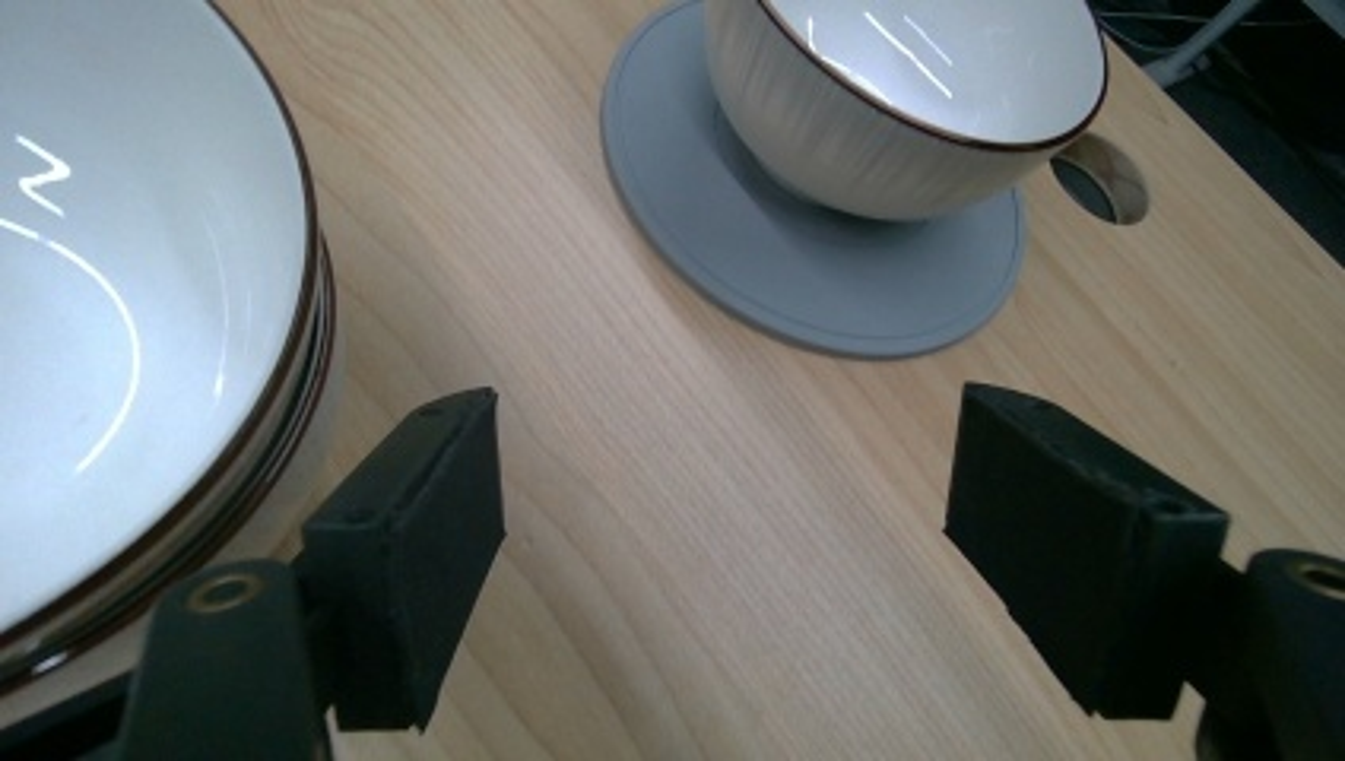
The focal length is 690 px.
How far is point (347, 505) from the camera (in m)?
0.068
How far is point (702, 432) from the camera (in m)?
0.193
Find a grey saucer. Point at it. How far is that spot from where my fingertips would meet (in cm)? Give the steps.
Where the fingertips would meet: at (725, 420), depth ≈ 11.2 cm
Grey saucer: at (858, 286), depth ≈ 22.3 cm
Forward = object depth - fingertip depth = 22.3 - 11.2 = 11.1 cm
Right of the fingertips ≈ 5.1 cm
Down from the fingertips ≈ -3.7 cm
Straight-line distance = √(forward² + right² + down²) = √(11.1² + 5.1² + (-3.7)²) = 12.8 cm
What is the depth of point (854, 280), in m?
0.223
